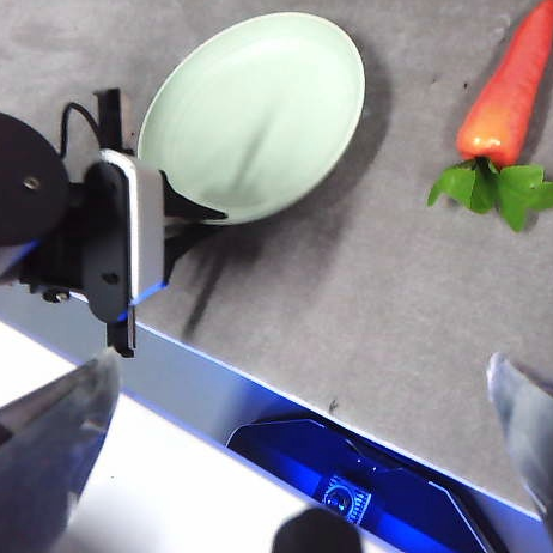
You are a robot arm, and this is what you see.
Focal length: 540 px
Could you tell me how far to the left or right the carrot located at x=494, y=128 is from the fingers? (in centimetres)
Right by 11.8 centimetres.

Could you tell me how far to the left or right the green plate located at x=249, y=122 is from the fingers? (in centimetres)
Left by 5.0 centimetres.

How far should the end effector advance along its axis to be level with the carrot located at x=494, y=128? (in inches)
9.2 inches.

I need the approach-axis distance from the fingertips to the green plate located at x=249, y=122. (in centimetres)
36.4 centimetres.

